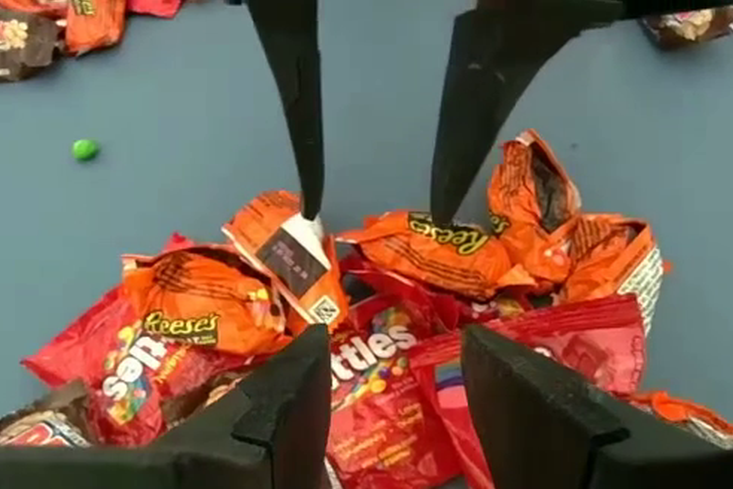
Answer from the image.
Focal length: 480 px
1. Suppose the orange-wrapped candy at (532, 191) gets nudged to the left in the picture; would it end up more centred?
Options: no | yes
yes
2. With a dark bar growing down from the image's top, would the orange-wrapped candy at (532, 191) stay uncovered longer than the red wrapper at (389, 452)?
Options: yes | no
no
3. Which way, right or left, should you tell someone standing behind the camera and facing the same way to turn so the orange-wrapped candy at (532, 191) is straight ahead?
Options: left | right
right
